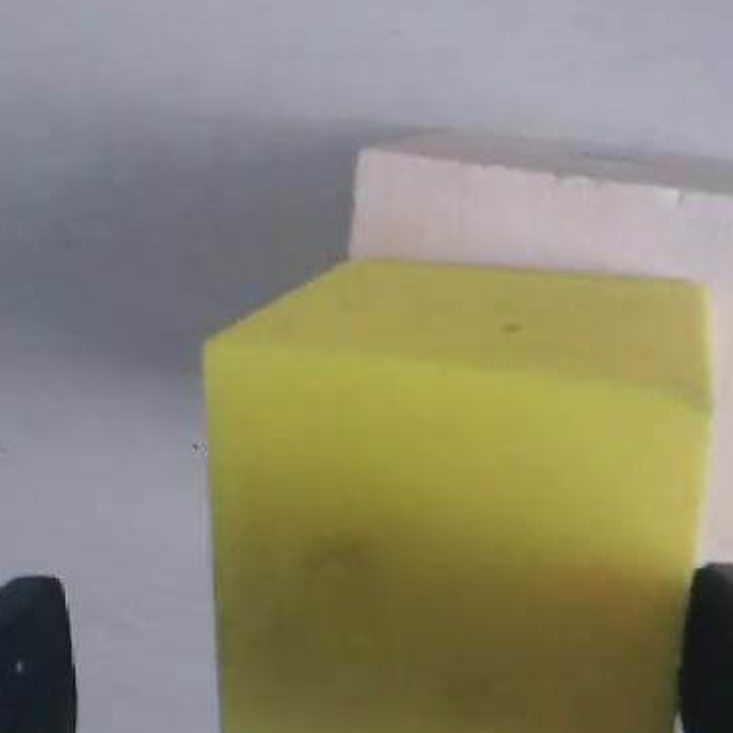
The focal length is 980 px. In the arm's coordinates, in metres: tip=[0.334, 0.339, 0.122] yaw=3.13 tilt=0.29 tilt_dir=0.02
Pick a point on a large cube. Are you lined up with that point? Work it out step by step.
Large cube: pixel (726, 308)
Spot straight below the gripper: (389, 614)
Gap right in the image ≈ 0.041 m
Gap up in the image ≈ 0.027 m
Image right, in the arm's axes = (cos(yaw), sin(yaw)) = (cos(3.13), sin(3.13)) = (-1.000, 0.012)
Image up, in the arm's axes = (-sin(yaw), cos(yaw)) = (-0.012, -1.000)
Move = gap right × image right + gap up × image up = 0.041 × (-1.000, 0.012) + 0.027 × (-0.012, -1.000) = (-0.041, -0.027) m
Goal = tip + move = (0.334, 0.339) + (-0.041, -0.027) = (0.293, 0.312) m
Distance to move = √((-0.041)² + (-0.027)²) = 0.049 m
Lined up (within 0.02 m)? 0.049 ≥ 0.02, so no
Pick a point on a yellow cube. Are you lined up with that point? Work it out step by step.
Yellow cube: pixel (459, 549)
Spot straight below the gripper: (389, 614)
Gap right in the image ≈ 0.009 m
Gap up in the image ≈ 0.011 m
Image right, in the arm's axes = (cos(yaw), sin(yaw)) = (cos(3.13), sin(3.13)) = (-1.000, 0.012)
Image up, in the arm's axes = (-sin(yaw), cos(yaw)) = (-0.012, -1.000)
Move = gap right × image right + gap up × image up = 0.009 × (-1.000, 0.012) + 0.011 × (-0.012, -1.000) = (-0.009, -0.011) m
Goal = tip + move = (0.334, 0.339) + (-0.009, -0.011) = (0.325, 0.328) m
Distance to move = √((-0.009)² + (-0.011)²) = 0.014 m
Lined up (within 0.02 m)? 0.014 < 0.02, so yes
